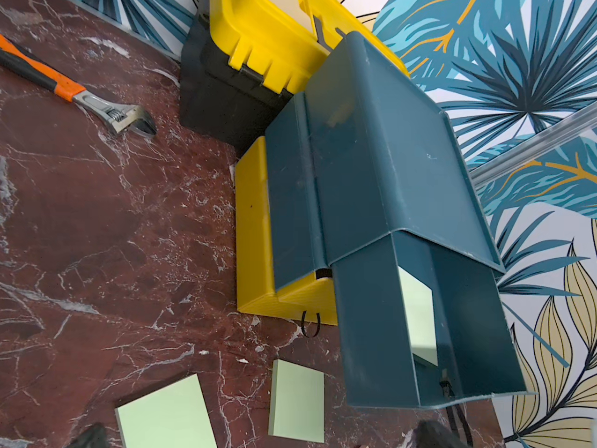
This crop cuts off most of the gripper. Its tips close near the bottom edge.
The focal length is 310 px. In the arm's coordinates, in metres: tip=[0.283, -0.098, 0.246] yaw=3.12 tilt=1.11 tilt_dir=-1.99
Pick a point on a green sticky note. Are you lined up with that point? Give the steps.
Green sticky note: pixel (163, 422)
Spot straight below the gripper: (90, 438)
Gap right in the image ≈ 0.056 m
Gap up in the image ≈ 0.012 m
Image right, in the arm's axes = (cos(yaw), sin(yaw)) = (cos(3.12), sin(3.12)) = (-1.000, 0.022)
Image up, in the arm's axes = (-sin(yaw), cos(yaw)) = (-0.022, -1.000)
Move = gap right × image right + gap up × image up = 0.056 × (-1.000, 0.022) + 0.012 × (-0.022, -1.000) = (-0.056, -0.011) m
New position = tip + move = (0.283, -0.098) + (-0.056, -0.011) = (0.227, -0.109) m
Distance to move = √((-0.056)² + (-0.011)²) = 0.057 m
Lined up (within 0.02 m)? 0.057 ≥ 0.02, so no
